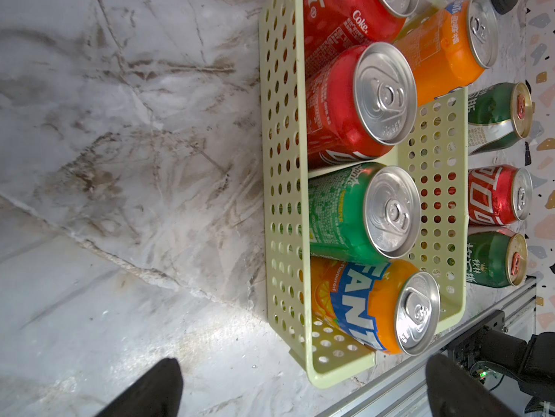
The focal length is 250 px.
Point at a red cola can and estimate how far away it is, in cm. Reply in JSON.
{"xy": [361, 93], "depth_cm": 14.4}
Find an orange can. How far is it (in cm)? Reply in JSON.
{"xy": [449, 42], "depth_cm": 20.1}
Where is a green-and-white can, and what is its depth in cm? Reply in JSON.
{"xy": [500, 107], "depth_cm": 26.3}
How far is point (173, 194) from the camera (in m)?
0.198
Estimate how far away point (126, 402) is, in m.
0.072
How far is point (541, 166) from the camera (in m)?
0.619
